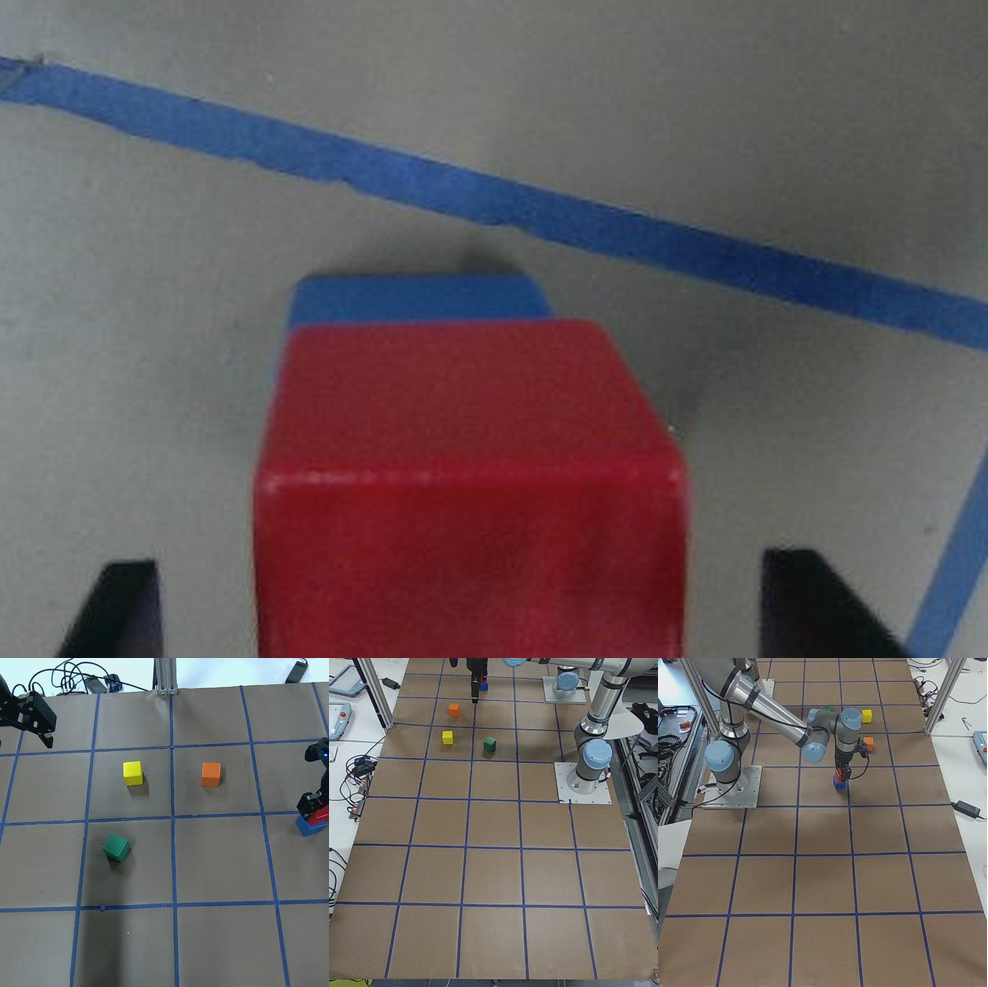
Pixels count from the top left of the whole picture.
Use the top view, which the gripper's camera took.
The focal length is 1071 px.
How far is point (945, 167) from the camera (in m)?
0.211
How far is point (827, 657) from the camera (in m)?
0.124
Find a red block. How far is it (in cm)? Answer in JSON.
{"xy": [471, 537], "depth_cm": 12.2}
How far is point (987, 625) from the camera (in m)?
0.234
